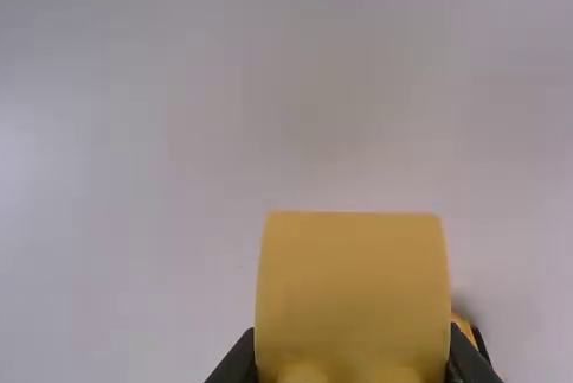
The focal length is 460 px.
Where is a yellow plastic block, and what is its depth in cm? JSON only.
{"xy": [354, 293], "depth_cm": 7.6}
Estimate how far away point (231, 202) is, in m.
0.158
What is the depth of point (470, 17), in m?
0.134
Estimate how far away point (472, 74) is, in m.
0.141
